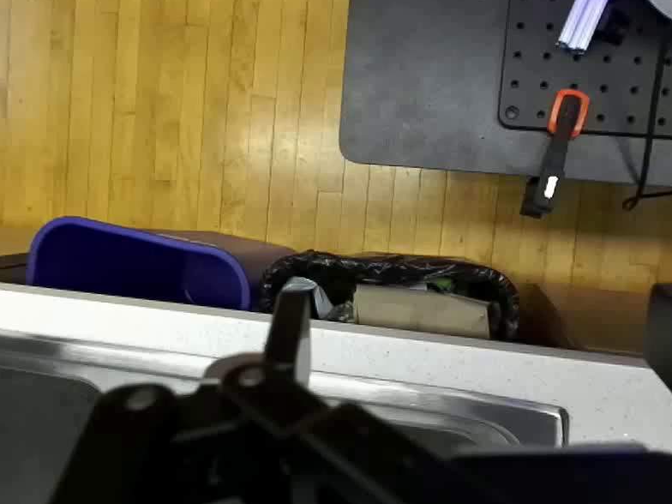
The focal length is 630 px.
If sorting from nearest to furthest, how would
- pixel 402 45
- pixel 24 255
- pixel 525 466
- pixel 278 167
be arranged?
1. pixel 525 466
2. pixel 402 45
3. pixel 24 255
4. pixel 278 167

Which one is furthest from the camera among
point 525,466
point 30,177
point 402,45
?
point 30,177

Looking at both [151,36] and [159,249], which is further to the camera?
[151,36]

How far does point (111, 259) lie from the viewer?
1169mm

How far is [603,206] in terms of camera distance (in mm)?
1334

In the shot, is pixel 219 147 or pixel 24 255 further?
pixel 219 147

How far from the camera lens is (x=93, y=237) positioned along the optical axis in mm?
1095

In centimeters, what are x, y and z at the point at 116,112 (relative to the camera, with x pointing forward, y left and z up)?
(155.8, 54.0, 34.4)

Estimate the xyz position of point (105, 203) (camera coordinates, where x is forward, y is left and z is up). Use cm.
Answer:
(158.6, 57.4, 12.2)

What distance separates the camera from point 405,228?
1.43 meters

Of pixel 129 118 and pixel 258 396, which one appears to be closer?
pixel 258 396

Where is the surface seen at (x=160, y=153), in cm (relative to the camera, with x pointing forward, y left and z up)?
(154.4, 42.7, 24.3)

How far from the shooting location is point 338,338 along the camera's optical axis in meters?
0.58

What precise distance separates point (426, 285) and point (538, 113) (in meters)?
0.46

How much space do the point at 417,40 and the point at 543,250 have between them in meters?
0.90

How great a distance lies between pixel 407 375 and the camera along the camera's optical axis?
57.1 centimetres

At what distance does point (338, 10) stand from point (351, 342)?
1053 mm

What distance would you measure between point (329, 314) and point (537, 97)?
57.5cm

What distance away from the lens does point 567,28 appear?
52.3 cm

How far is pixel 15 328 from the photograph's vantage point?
65.5 cm

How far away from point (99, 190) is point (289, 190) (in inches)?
19.42

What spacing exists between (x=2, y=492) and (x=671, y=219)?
50.39 inches

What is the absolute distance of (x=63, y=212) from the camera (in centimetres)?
161.4
